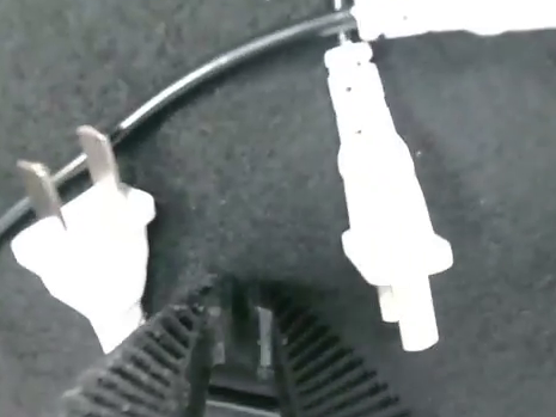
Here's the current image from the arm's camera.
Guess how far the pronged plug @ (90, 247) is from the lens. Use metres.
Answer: Close to 0.096 metres.
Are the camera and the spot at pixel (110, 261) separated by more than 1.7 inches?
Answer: yes
